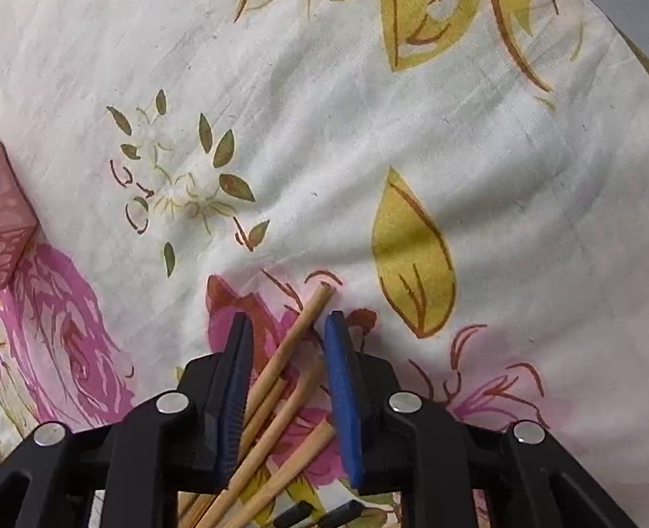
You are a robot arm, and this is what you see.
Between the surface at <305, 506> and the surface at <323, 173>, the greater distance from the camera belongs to the surface at <305, 506>.
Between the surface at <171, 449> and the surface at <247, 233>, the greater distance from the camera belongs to the surface at <247, 233>.
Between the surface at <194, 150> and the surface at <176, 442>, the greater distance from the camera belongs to the surface at <194, 150>.
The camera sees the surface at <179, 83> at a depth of 132 millimeters.
